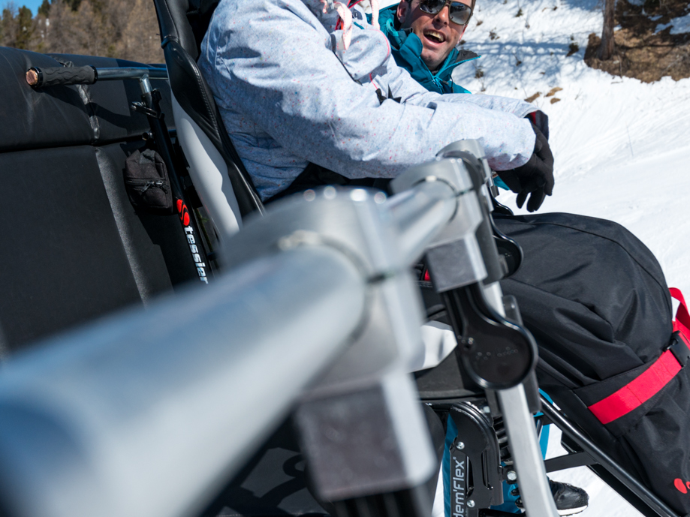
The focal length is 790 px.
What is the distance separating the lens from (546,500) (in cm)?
139

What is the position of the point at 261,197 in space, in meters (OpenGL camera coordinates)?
(-0.21, 0.15, -2.01)

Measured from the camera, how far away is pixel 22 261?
224cm

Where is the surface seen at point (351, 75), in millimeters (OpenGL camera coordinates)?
(15, 456, -2004)

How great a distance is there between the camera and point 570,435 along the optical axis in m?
1.84

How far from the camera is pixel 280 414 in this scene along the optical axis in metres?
0.35

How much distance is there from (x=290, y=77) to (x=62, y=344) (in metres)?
1.61

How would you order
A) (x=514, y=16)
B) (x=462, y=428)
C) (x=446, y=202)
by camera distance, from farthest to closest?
(x=514, y=16), (x=462, y=428), (x=446, y=202)

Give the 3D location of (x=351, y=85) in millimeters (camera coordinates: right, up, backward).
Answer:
(13, 395, -1834)

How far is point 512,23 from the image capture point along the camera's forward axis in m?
17.0

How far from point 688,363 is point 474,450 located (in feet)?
1.91

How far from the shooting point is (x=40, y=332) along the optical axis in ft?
7.30

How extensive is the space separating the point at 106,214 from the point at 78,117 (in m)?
0.35

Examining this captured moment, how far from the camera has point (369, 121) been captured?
1.82 meters

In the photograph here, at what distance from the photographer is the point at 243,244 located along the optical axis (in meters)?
0.46

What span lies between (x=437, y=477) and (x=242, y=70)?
49.5 inches

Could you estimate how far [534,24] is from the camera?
1663 cm

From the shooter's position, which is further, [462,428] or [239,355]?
[462,428]

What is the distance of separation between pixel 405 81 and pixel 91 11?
91.0 feet

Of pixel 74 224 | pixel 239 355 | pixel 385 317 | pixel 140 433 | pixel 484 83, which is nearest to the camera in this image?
pixel 140 433

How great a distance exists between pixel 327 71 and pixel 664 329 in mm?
975

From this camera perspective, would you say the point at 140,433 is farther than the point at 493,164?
No

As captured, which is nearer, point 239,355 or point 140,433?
point 140,433
